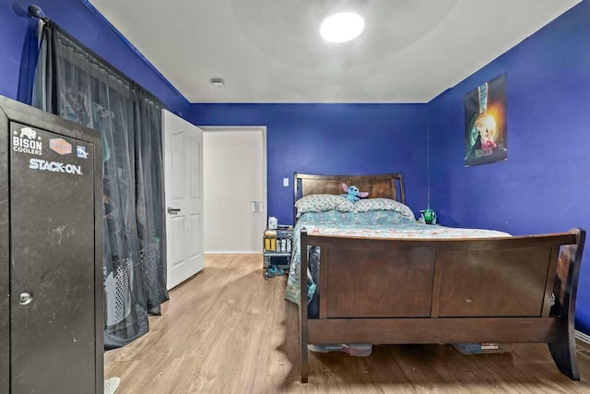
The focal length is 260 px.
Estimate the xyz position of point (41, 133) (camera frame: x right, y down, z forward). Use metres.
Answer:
(-0.87, -0.22, 0.88)

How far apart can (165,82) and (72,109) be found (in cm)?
158

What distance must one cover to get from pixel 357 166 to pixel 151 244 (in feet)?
9.11

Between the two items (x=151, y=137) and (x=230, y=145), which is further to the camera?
(x=230, y=145)

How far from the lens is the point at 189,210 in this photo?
3.10 meters

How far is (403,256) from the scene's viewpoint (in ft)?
4.68

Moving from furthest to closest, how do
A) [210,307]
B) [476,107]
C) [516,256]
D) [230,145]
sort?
[230,145], [476,107], [210,307], [516,256]

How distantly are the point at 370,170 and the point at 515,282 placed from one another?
248 cm

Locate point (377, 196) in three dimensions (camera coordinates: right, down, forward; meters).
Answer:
(1.18, -0.01, 3.65)

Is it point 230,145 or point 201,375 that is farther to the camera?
point 230,145

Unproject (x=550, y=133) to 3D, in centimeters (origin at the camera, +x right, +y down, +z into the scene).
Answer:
(203, -51, 203)

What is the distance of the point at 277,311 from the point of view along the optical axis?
2297mm

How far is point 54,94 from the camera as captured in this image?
1455 mm

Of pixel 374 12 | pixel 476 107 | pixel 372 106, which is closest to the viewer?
pixel 374 12

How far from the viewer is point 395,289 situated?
1449 mm

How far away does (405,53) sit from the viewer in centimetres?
238

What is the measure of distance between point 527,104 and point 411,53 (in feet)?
3.56

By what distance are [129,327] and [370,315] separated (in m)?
1.73

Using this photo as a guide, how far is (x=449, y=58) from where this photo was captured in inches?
99.1

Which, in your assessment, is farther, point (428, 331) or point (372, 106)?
point (372, 106)

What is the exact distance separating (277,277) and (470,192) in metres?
2.49

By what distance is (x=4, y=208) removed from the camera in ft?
2.57

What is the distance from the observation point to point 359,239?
138 centimetres
